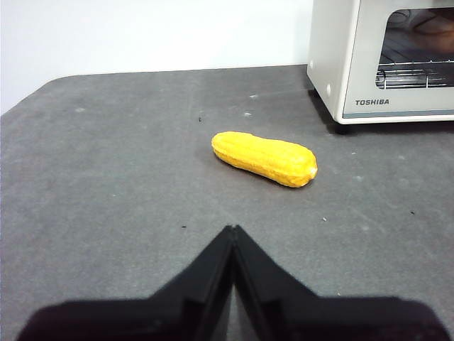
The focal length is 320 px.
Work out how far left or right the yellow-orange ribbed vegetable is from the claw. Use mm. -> Right 55 mm.
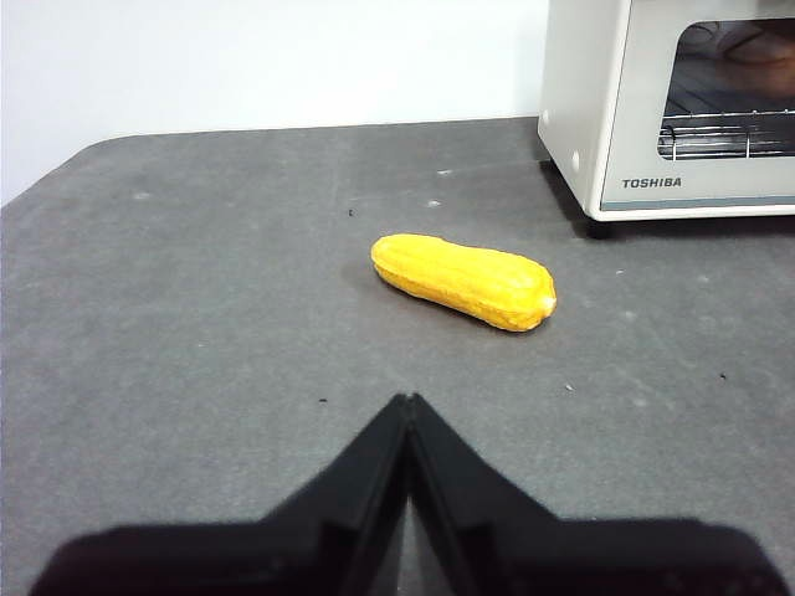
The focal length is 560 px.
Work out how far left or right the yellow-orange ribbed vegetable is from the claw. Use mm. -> Right 55 mm.
